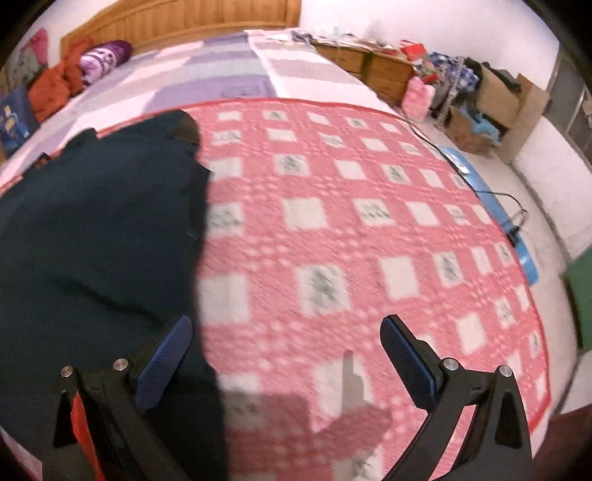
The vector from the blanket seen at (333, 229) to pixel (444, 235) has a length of one hundred sixty-four millimetres.
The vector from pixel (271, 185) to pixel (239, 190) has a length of thirty-eight millimetres.
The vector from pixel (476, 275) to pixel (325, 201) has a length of two hundred twenty-nine millimetres.
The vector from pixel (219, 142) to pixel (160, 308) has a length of two hundred fifty-seven millimetres.
